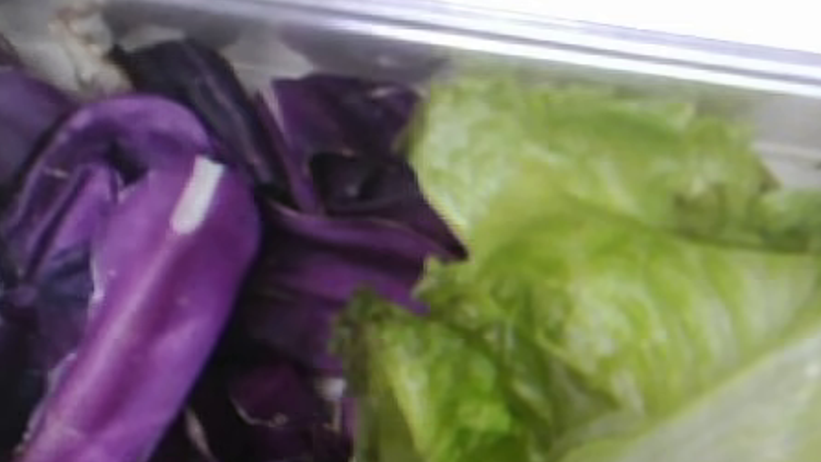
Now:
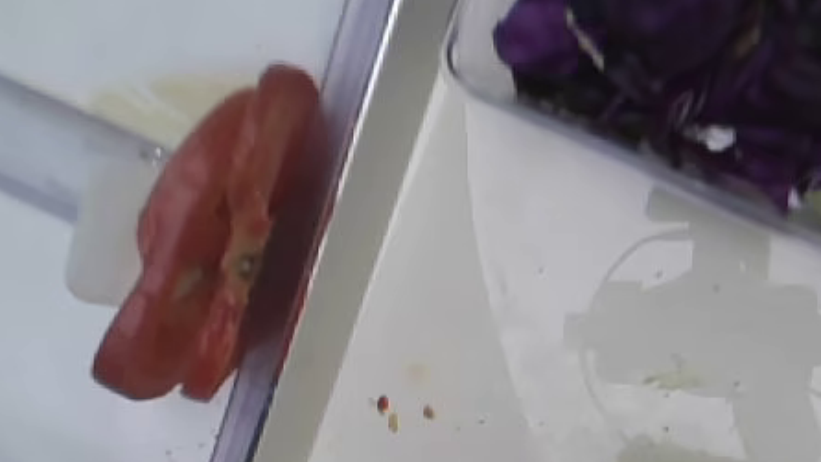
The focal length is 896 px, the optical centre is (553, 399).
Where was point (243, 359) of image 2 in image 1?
out of view
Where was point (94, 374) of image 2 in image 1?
out of view
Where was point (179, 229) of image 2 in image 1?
out of view
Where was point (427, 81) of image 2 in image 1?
out of view
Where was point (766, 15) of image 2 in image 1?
out of view
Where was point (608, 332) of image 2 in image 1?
out of view
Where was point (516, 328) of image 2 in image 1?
out of view
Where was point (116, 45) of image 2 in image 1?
out of view
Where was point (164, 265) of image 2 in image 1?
out of view
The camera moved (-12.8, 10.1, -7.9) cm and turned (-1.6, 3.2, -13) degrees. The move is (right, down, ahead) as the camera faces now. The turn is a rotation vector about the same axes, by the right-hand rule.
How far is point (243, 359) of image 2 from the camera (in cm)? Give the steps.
Match in image 1: out of view, so can't triangulate
Estimated depth ≈ 26.2 cm
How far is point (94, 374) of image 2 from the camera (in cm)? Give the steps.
Match in image 1: out of view, so can't triangulate
Estimated depth ≈ 24.7 cm
